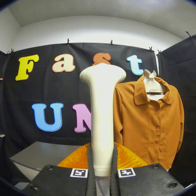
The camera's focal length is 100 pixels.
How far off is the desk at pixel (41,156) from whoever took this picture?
approx. 15.3 in
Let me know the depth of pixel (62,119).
approx. 35.0 in
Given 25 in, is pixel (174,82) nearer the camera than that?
no
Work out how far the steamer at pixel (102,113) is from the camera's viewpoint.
approx. 5.2 in
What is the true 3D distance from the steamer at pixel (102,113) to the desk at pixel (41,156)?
approx. 20.1 in
